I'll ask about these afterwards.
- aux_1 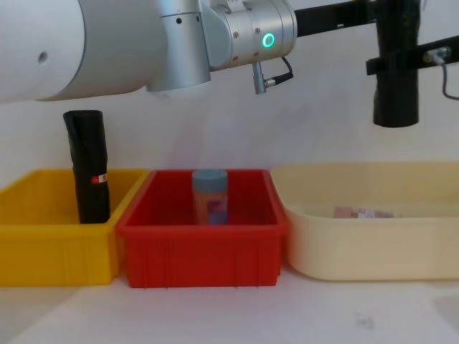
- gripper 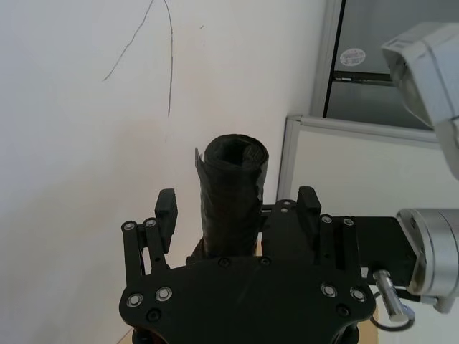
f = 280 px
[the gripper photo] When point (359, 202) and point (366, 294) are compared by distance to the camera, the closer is point (366, 294).
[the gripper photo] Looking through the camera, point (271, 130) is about 768mm away.
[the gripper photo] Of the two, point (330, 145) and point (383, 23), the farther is point (383, 23).
